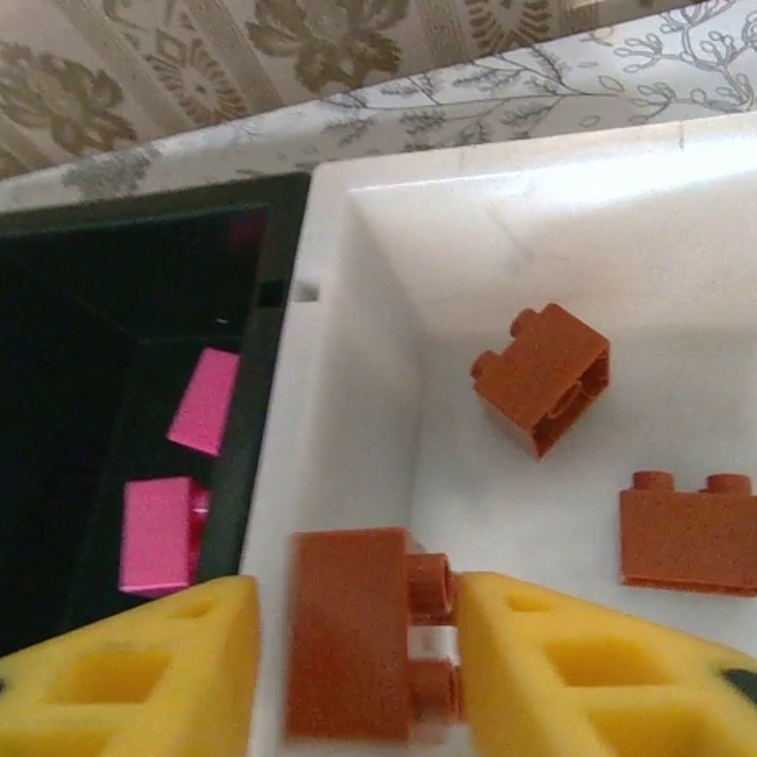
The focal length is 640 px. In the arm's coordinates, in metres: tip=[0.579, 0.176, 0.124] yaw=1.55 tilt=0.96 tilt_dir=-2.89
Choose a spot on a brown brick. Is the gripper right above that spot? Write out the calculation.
Brown brick: at (350, 626)
Where the gripper would land: (364, 608)
Gap right in the picture ~ -0.002 m
Gap up in the picture ~ -0.002 m
Picture right, in the arm's axes = (cos(yaw), sin(yaw)) = (cos(1.55), sin(1.55)) = (0.021, 1.000)
Picture up, in the arm's axes = (-sin(yaw), cos(yaw)) = (-1.000, 0.021)
Move = gap right * picture right + gap up * picture up = -0.002 * (0.021, 1.000) + (-0.002) * (-1.000, 0.021) = (0.002, -0.002) m
New position = tip + move = (0.579, 0.176) + (0.002, -0.002) = (0.581, 0.174) m
Distance to move = sqrt(0.002**2 + (-0.002)**2) = 0.003 m
Lined up (within 0.02 m)? 0.003 < 0.02, so yes
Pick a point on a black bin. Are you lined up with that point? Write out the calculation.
Black bin: at (18, 398)
Where the gripper would land: (364, 608)
Gap right in the picture ~ -0.133 m
Gap up in the picture ~ 0.074 m
Picture right, in the arm's axes = (cos(yaw), sin(yaw)) = (cos(1.55), sin(1.55)) = (0.021, 1.000)
Picture up, in the arm's axes = (-sin(yaw), cos(yaw)) = (-1.000, 0.021)
Move = gap right * picture right + gap up * picture up = -0.133 * (0.021, 1.000) + 0.074 * (-1.000, 0.021) = (-0.077, -0.131) m
New position = tip + move = (0.579, 0.176) + (-0.077, -0.131) = (0.502, 0.045) m
Distance to move = sqrt((-0.077)**2 + (-0.131)**2) = 0.152 m
Lined up (within 0.02 m)? 0.152 >= 0.02, so no
